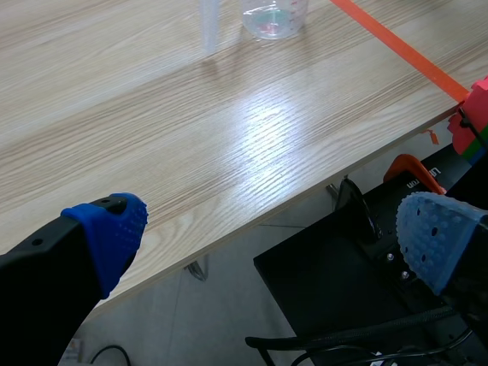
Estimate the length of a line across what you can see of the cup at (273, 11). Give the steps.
Real size ≈ 7.1 cm
Opposite edges: (242, 11), (306, 11)
Size in the image = 306 - 242 = 64 px
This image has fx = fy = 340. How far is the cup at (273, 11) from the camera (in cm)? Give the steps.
Depth = focal length * real size / size in the image = 340 * 7.1 / 64 = 37.7 cm
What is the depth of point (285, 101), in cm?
34.1
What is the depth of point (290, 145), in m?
0.315
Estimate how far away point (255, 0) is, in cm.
34.1
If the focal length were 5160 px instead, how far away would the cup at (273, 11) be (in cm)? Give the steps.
Depth = focal length * real size / size in the image = 5160 * 7.1 / 64 = 572.4 cm
